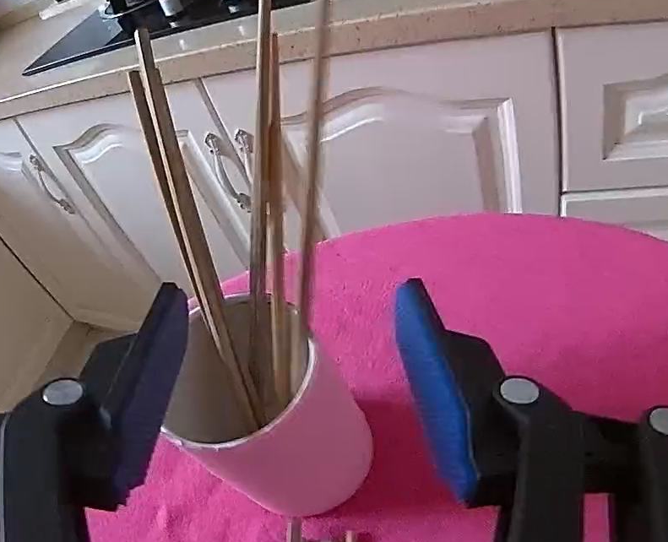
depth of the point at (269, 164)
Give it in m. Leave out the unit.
0.207
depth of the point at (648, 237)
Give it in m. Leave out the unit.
0.312
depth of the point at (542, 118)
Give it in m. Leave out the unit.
0.504
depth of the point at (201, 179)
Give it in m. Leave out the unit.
0.721
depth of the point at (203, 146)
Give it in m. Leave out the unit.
0.665
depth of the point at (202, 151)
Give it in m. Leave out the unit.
0.672
